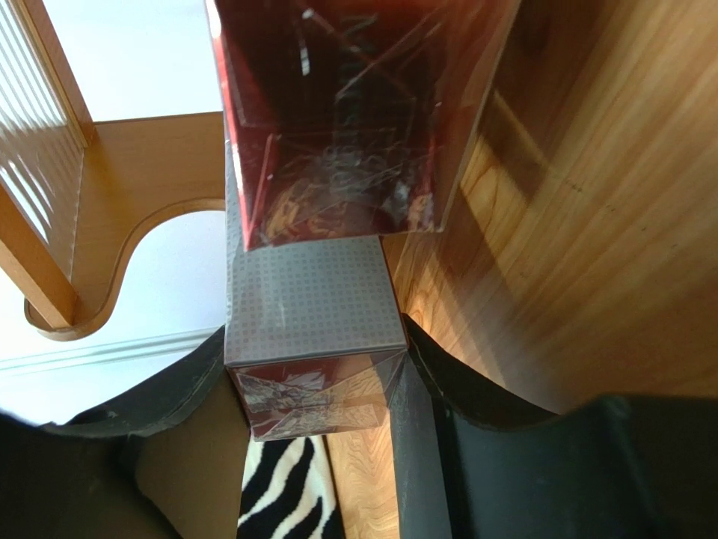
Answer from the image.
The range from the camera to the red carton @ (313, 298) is 11.0 cm.
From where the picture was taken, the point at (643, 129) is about 7.4 cm away.
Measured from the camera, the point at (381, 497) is 34.1 cm away.
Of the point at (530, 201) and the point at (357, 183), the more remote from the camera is the point at (530, 201).
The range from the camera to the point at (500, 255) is 12.1 cm.
